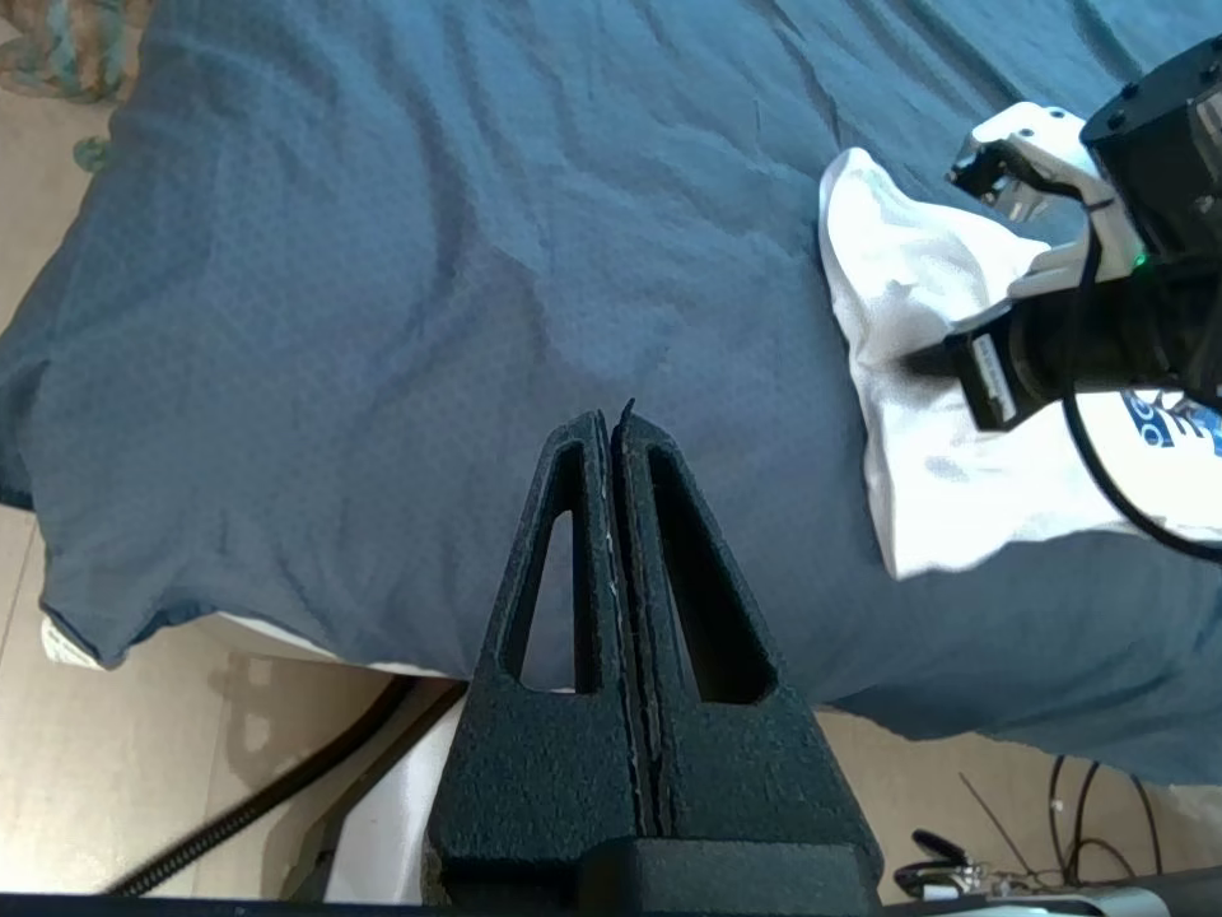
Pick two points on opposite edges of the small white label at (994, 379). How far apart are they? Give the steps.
Real span ≈ 4.2 cm
Edges: (978, 336), (1010, 421)
Apparent span = √((1010 - 978)² + (421 - 336)²) = 91 px
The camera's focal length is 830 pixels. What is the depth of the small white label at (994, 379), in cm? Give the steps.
Distance = focal length × real span / apparent span = 830 × 4.2 / 91 = 38.3 cm
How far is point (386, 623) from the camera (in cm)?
44.5
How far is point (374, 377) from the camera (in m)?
0.350
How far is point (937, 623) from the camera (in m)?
0.489
